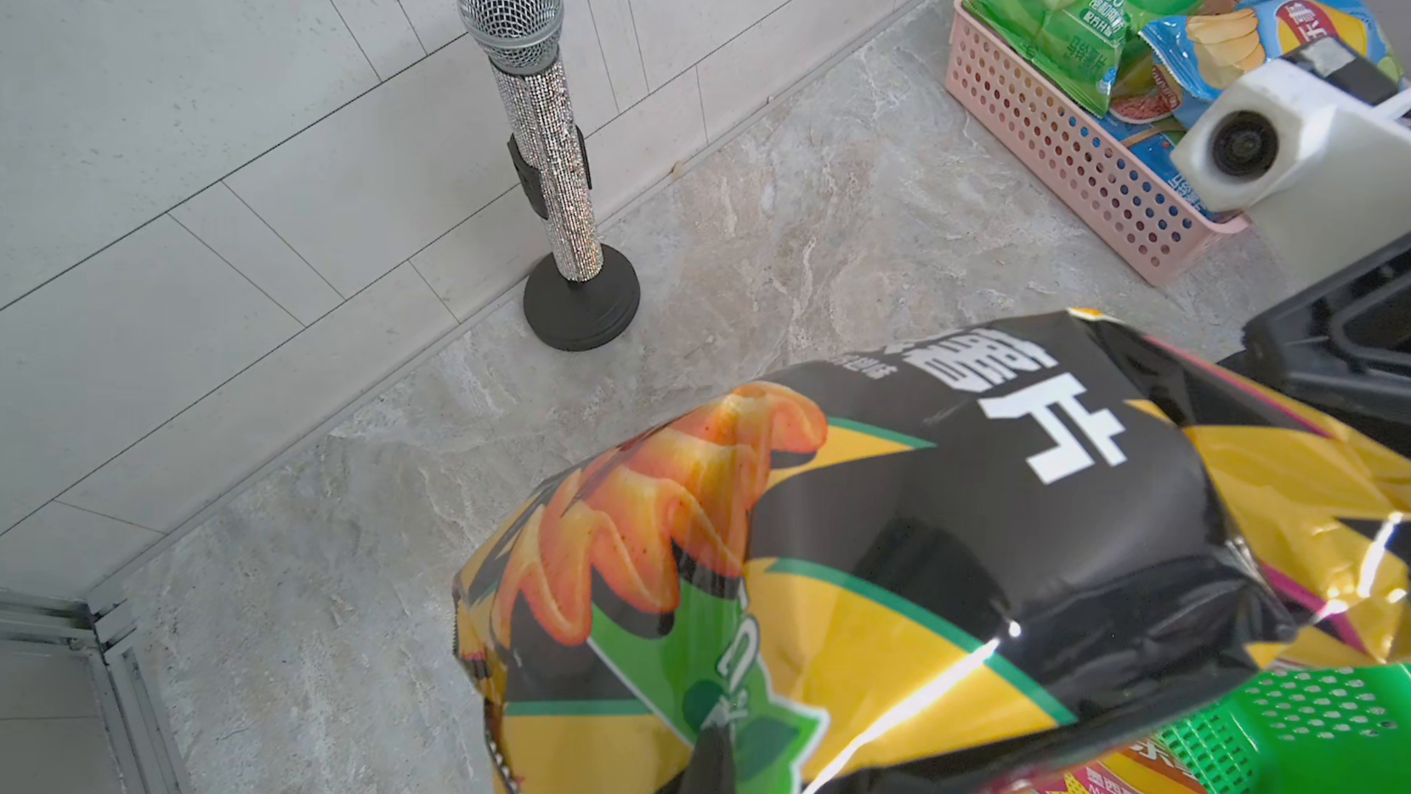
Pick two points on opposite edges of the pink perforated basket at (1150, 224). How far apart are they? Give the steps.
Real size ≈ 31.2 cm
Edge pixels: (953, 32), (1200, 253)
Size in pixels = √((1200 - 953)² + (253 - 32)²) = 331 px
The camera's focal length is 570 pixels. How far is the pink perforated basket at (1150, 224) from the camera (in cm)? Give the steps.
Depth = focal length × real size / size in pixels = 570 × 31.2 / 331 = 53.7 cm
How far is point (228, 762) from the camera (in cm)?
41.1
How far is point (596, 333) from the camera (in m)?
0.520
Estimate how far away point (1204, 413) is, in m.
0.092
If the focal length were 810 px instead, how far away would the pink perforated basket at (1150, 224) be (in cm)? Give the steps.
Depth = focal length × real size / size in pixels = 810 × 31.2 / 331 = 76.4 cm
